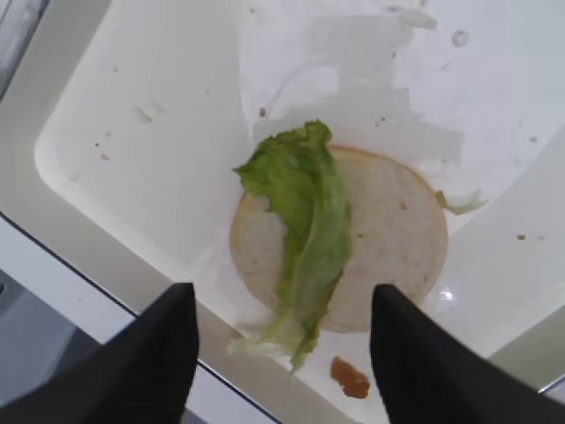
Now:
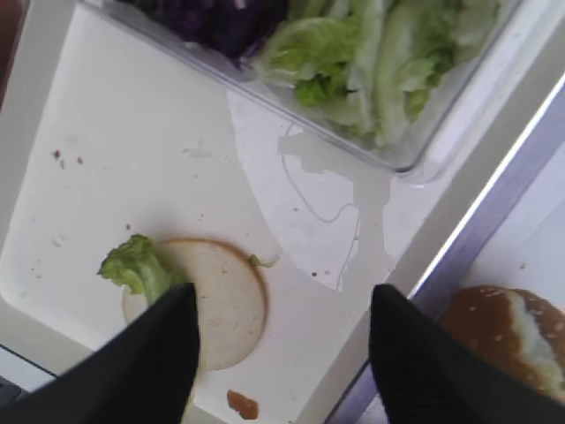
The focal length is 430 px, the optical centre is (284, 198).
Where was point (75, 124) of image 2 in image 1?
out of view
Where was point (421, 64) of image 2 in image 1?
out of view
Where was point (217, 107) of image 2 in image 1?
out of view
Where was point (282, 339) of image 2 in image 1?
[436, 311]
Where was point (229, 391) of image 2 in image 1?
[337, 358]
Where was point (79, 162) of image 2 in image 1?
out of view
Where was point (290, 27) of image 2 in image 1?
out of view
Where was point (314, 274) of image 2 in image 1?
[522, 237]
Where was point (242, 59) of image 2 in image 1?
out of view
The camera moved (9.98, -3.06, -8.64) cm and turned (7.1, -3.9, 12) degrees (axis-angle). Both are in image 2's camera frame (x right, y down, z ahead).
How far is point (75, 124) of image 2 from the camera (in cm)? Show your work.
Same point in image 1: out of view, so can't triangulate
Estimated depth ≈ 26.5 cm
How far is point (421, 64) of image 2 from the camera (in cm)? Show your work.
Same point in image 1: out of view, so can't triangulate
Estimated depth ≈ 19.2 cm
